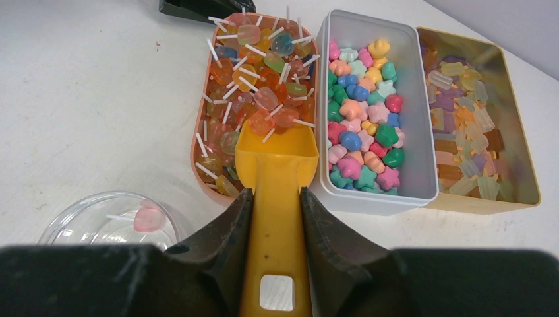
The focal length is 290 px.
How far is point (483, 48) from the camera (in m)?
0.327
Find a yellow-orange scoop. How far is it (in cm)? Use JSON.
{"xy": [276, 163], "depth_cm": 15.8}
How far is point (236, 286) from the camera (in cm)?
8.8
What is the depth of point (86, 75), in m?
0.272
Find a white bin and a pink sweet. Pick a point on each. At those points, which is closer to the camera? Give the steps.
White bin: pixel (354, 29), depth: about 30.2 cm
Pink sweet: pixel (348, 164), depth: about 26.3 cm
Depths: 26.3 < 30.2
Answer: pink sweet
